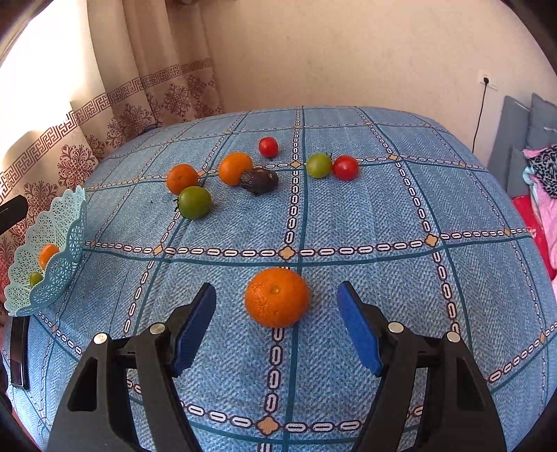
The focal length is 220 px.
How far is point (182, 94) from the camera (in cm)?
62.6
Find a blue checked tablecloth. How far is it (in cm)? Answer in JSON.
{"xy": [383, 216], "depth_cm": 17.8}
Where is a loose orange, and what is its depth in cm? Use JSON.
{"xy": [277, 297], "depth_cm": 11.5}
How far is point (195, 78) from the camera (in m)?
0.806
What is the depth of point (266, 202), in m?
0.213
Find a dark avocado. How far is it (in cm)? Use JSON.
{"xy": [259, 181], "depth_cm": 20.3}
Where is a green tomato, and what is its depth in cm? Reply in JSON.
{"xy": [194, 202], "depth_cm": 19.4}
